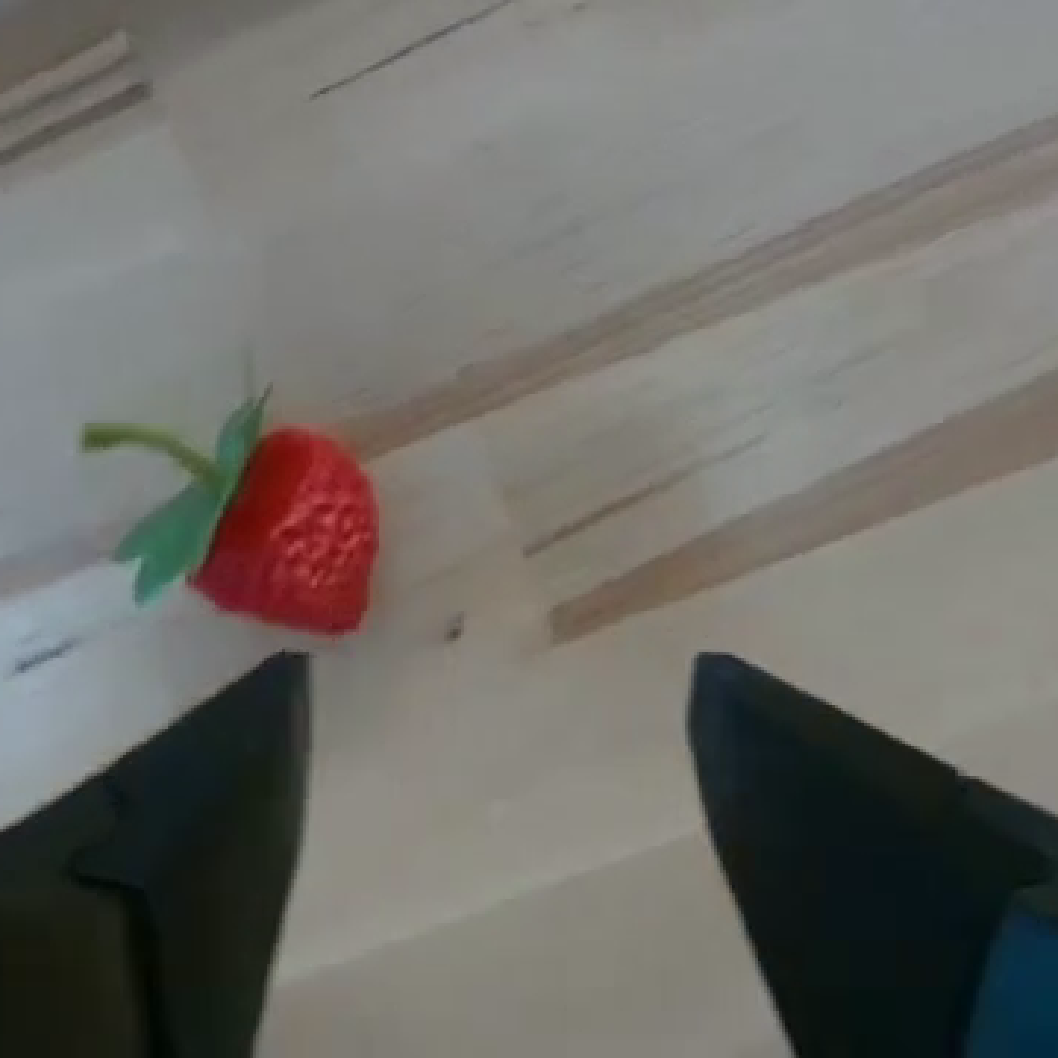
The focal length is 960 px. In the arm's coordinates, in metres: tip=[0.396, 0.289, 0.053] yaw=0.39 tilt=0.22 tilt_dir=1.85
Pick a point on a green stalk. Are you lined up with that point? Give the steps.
Green stalk: pixel (157, 445)
Where the gripper would land: (482, 596)
Offset right in the image ≈ -0.052 m
Offset up in the image ≈ 0.029 m
Image right, in the arm's axes = (cos(yaw), sin(yaw)) = (cos(0.39), sin(0.39)) = (0.925, 0.380)
Image up, in the arm's axes = (-sin(yaw), cos(yaw)) = (-0.380, 0.925)
Move = offset right × image right + offset up × image up = -0.052 × (0.925, 0.380) + 0.029 × (-0.380, 0.925) = (-0.059, 0.007) m
New position = tip + move = (0.396, 0.289) + (-0.059, 0.007) = (0.337, 0.296) m
Distance to move = √((-0.059)² + 0.007²) = 0.059 m
Lined up (within 0.02 m)? 0.059 ≥ 0.02, so no
